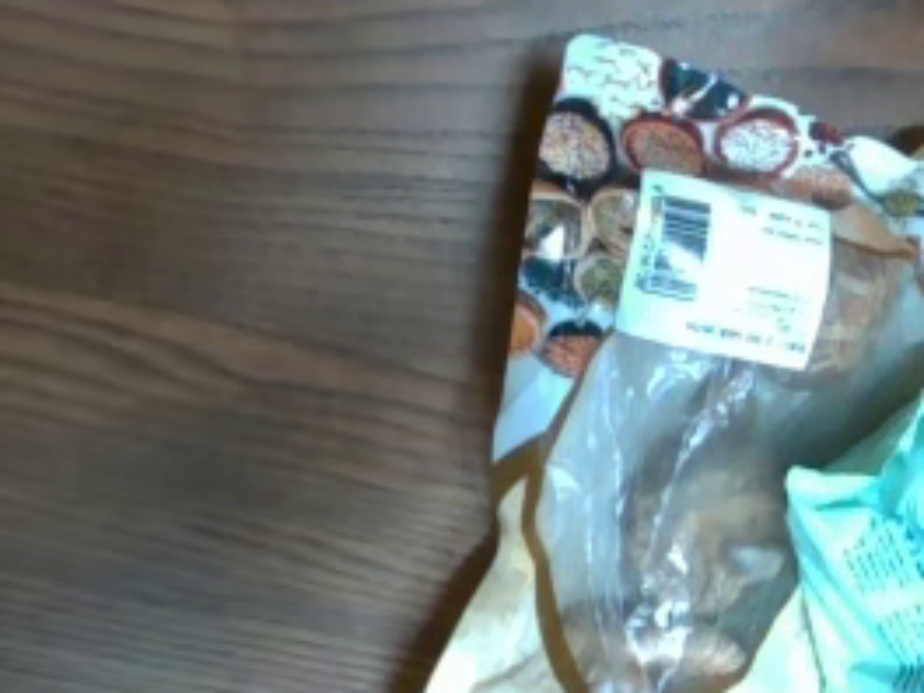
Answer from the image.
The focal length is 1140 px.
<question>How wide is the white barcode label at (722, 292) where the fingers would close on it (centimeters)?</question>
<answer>4.9 cm.</answer>
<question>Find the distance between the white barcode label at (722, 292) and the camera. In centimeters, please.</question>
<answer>27.5 cm.</answer>
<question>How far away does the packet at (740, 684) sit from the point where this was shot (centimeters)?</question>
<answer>29.3 cm.</answer>
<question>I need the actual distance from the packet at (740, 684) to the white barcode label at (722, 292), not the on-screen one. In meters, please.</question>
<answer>0.103 m.</answer>
